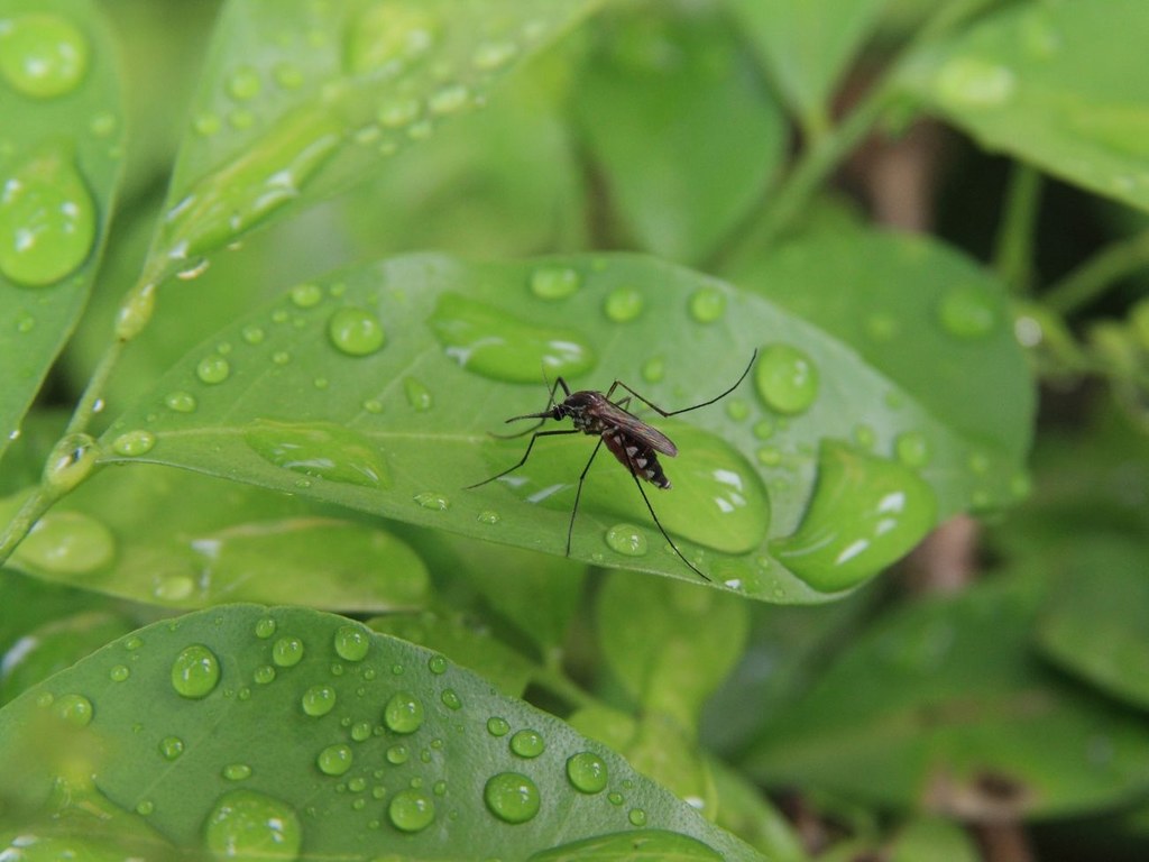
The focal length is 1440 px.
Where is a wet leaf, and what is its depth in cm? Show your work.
Pixel: (469, 366)
Edges: (165, 379), (1013, 462)
Size in the image = sqrt((1013 - 165)^2 + (462 - 379)^2) = 852 px
Real size: about 3.2 cm
Depth = focal length * real size / size in the image = 1440 * 3.2 / 852 = 5.4 cm
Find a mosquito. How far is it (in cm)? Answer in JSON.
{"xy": [615, 437], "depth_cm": 5.8}
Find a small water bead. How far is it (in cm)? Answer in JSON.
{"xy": [786, 379], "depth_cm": 5.5}
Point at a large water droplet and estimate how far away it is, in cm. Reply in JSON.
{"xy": [251, 184], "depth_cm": 5.6}
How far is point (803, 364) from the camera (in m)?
0.055
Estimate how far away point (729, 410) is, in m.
0.055
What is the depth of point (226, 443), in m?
0.050
